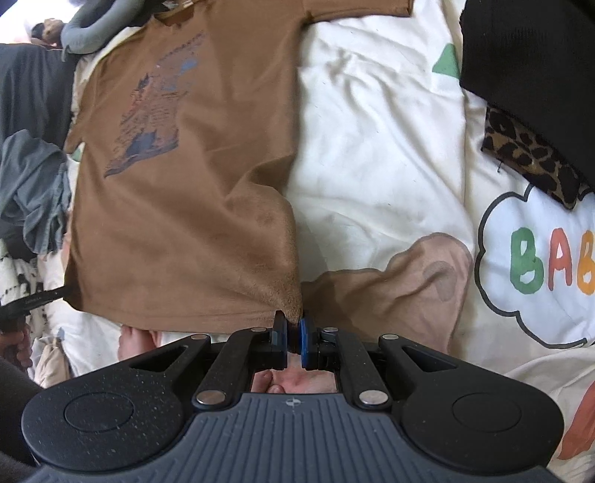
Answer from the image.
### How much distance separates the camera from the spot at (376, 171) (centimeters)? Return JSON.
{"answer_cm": 19.9}

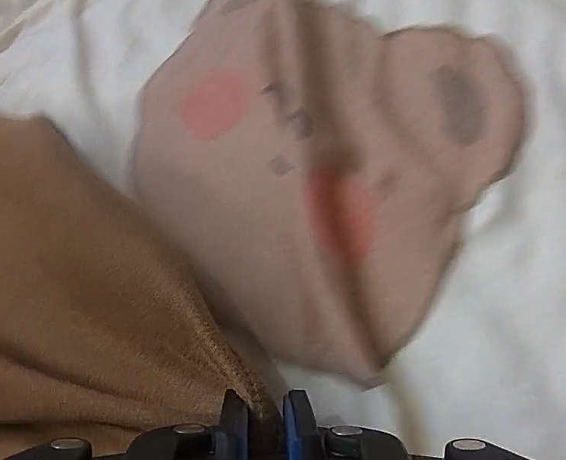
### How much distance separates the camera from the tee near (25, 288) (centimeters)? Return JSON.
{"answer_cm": 18.4}

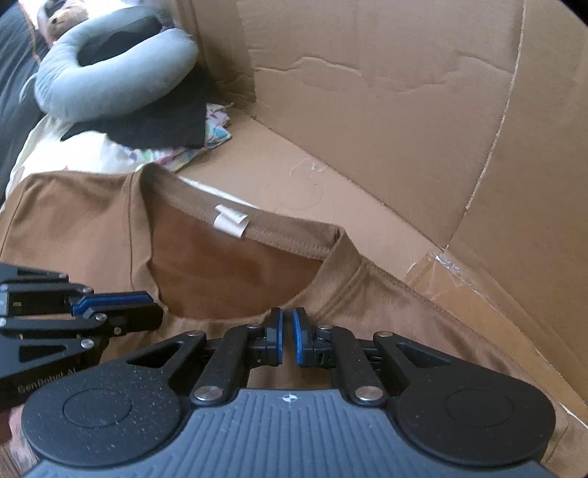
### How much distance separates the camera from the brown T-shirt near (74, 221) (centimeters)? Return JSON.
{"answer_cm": 20.8}

